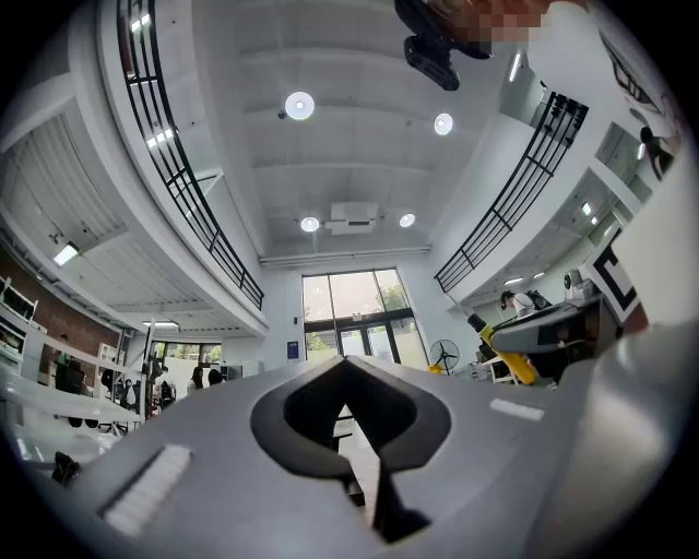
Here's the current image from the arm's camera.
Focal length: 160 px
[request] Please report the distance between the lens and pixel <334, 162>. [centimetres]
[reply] It's about 388.2 cm away.
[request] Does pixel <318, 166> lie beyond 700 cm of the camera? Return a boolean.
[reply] false
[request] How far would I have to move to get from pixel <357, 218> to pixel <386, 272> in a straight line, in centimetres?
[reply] Close to 253.1 cm.
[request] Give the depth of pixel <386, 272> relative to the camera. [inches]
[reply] Estimated at 238.0 in.
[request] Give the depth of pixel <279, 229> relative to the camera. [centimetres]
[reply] Maybe 519.6 cm.
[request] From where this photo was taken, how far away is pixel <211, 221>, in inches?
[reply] It's about 90.8 in away.
